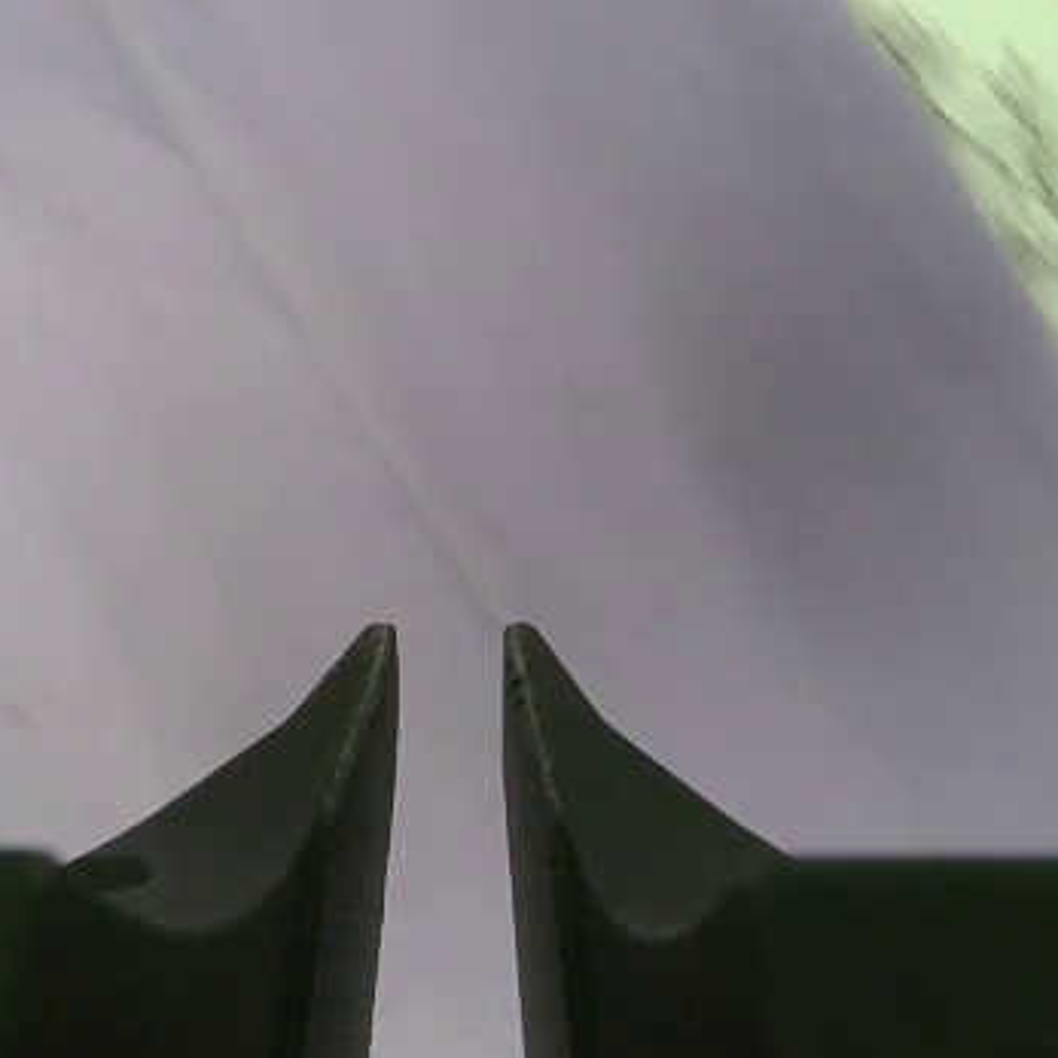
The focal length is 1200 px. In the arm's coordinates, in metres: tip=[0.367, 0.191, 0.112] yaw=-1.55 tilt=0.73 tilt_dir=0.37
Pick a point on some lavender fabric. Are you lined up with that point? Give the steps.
Lavender fabric: at (114, 227)
Where the gripper would land if lowered vertically: (593, 506)
Offset right in the picture ≈ -0.106 m
Offset up in the picture ≈ 0.054 m
Picture right, in the arm's axes = (cos(yaw), sin(yaw)) = (cos(-1.55), sin(-1.55)) = (0.021, -1.000)
Picture up, in the arm's axes = (-sin(yaw), cos(yaw)) = (1.000, 0.021)
Move = offset right × picture right + offset up × picture up = -0.106 × (0.021, -1.000) + 0.054 × (1.000, 0.021) = (0.052, 0.107) m
New position = tip + move = (0.367, 0.191) + (0.052, 0.107) = (0.419, 0.298) m
Length of the move = √(0.052² + 0.107²) = 0.119 m
Lined up (within 0.02 m)? 0.119 ≥ 0.02, so no
